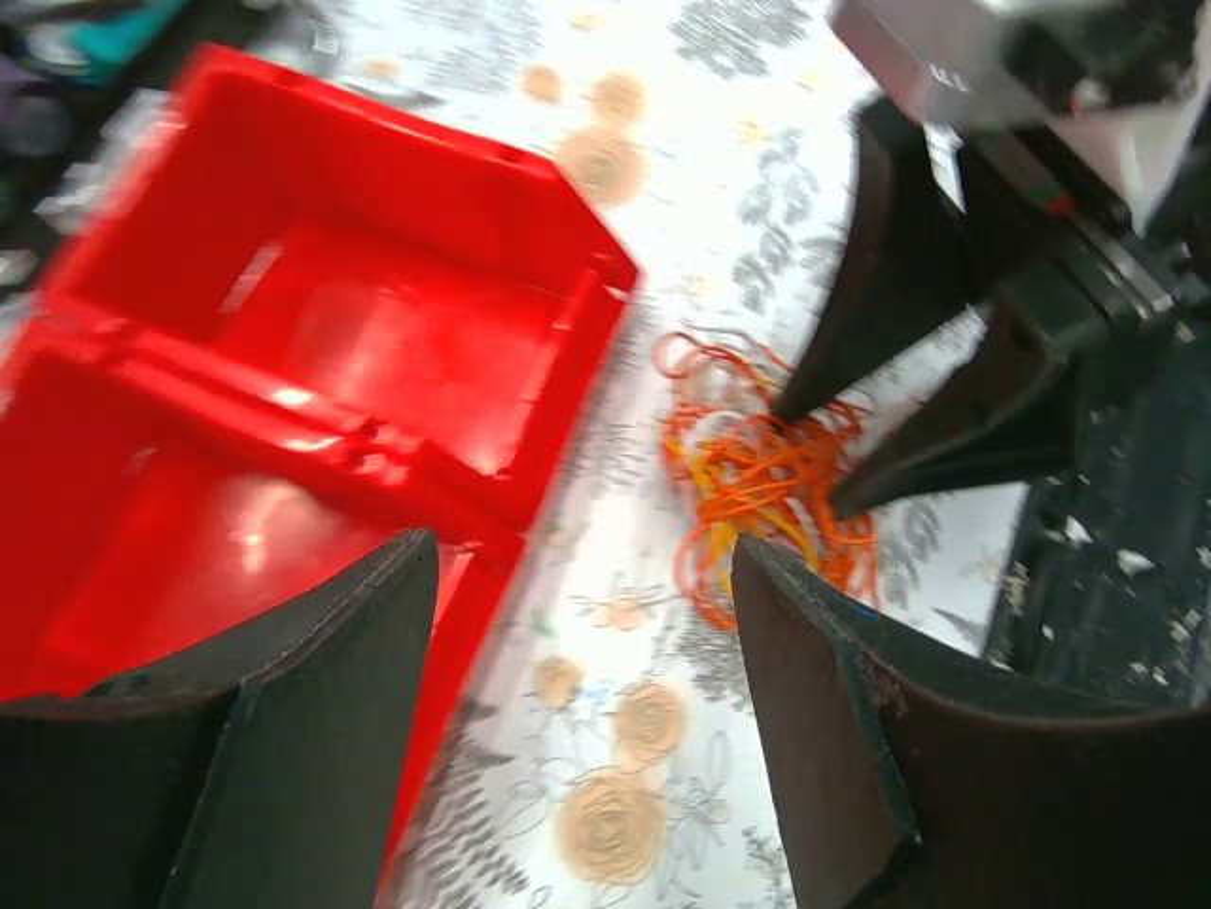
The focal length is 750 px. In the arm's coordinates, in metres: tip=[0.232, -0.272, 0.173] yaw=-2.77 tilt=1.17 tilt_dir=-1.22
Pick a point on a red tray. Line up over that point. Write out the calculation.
Red tray: at (326, 332)
Spot straight below the gripper: (568, 618)
Error right in the picture ≈ -0.108 m
Error up in the picture ≈ 0.122 m
Picture right, in the arm's axes = (cos(yaw), sin(yaw)) = (cos(-2.77), sin(-2.77)) = (-0.932, -0.363)
Picture up, in the arm's axes = (-sin(yaw), cos(yaw)) = (0.363, -0.932)
Move = error right × picture right + error up × picture up = -0.108 × (-0.932, -0.363) + 0.122 × (0.363, -0.932) = (0.145, -0.075) m
Goal = tip + move = (0.232, -0.272) + (0.145, -0.075) = (0.377, -0.347) m
Length of the move = √(0.145² + (-0.075)²) = 0.163 m
Lined up before the move (within 0.02 m)? 0.163 ≥ 0.02, so no
